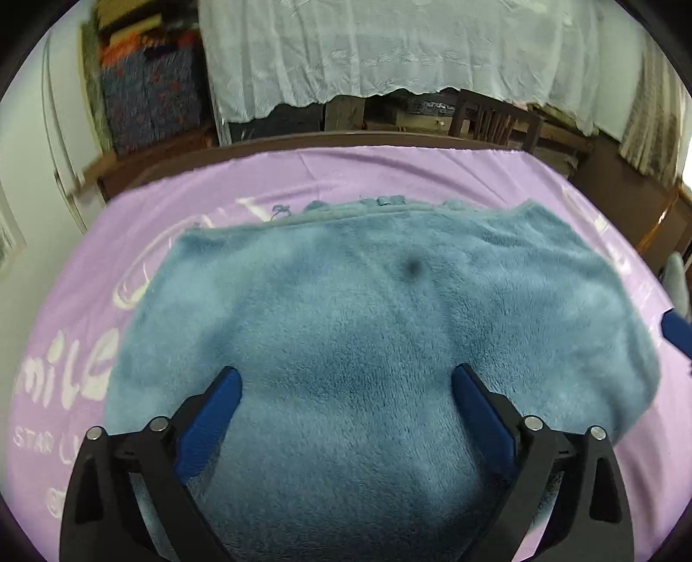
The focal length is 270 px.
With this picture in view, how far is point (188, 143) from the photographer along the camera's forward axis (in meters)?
0.799

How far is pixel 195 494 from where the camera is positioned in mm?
69

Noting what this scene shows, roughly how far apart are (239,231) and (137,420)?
12.6 cm

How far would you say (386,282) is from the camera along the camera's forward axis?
0.422 feet

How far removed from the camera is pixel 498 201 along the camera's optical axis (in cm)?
27.9

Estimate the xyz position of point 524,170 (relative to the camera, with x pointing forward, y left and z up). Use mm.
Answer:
(381, -334, 233)

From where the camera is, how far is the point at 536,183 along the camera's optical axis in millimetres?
349

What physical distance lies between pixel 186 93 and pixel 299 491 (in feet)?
4.306

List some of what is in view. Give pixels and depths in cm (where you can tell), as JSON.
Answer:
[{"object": "purple blanket", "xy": [389, 173], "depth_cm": 31.4}, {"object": "blue fleece garment", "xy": [368, 346], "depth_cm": 11.1}, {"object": "stacked boxes", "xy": [147, 95]}]

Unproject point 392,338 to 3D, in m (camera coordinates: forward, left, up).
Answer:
(0.113, -0.019, -0.019)

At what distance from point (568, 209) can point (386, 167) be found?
305 mm

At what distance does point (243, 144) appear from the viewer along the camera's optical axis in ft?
1.328

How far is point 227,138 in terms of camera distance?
903 mm

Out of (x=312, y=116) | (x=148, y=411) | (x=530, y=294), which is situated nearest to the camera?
(x=148, y=411)

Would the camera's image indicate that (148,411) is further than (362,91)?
No

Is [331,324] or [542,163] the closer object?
[331,324]

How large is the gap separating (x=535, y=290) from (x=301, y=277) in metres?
0.134

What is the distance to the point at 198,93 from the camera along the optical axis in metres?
0.748
